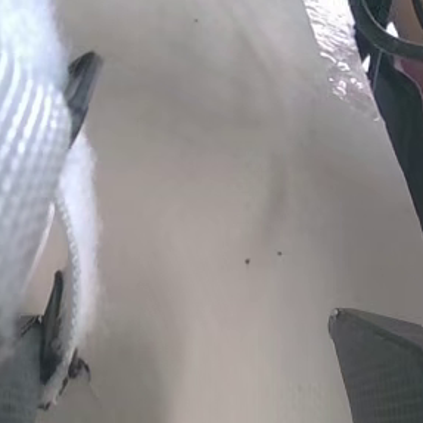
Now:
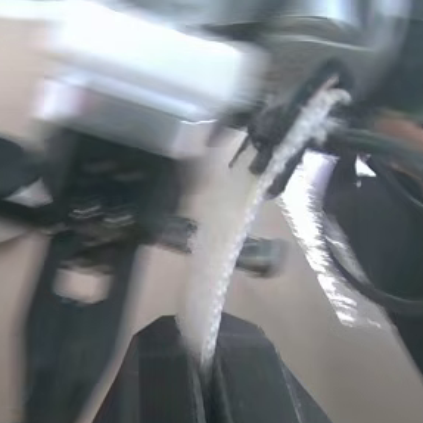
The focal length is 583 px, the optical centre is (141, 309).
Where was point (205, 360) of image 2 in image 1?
moved
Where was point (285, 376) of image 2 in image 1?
on the gripper
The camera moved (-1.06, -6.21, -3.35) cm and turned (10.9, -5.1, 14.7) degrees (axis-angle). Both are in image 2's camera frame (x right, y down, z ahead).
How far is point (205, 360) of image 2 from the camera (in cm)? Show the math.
In image 1: it moved, so can't triangulate
Depth by eye ≈ 7.3 cm
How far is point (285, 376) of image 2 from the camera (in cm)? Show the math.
In image 1: it moves with the camera, so can't triangulate
Depth by eye ≈ 7.0 cm
